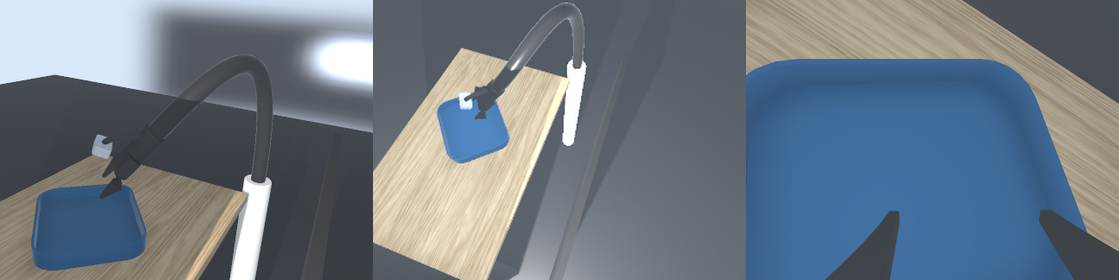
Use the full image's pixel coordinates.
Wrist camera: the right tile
**What distance separates the tray at (906, 158) from the camera? Report lengths in centimeters. Return JSON.**
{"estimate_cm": 22.1}

**Camera-to-point at (1107, 173) range? Report lengths in centimeters. Return JSON.**
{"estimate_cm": 27.7}

**What's the depth to the point at (988, 198)? Report lengths in centimeters. Return JSON.**
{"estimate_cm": 22.6}

**Tell me by how much the point at (891, 68) is farther from the camera than the point at (924, 270). Report lengths in centimeters. Return JSON.**
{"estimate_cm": 3.3}

**How much more remote from the camera is the point at (998, 78) than the point at (791, 218)? Report lengths in centimeters. Return JSON.**
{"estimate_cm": 8.4}

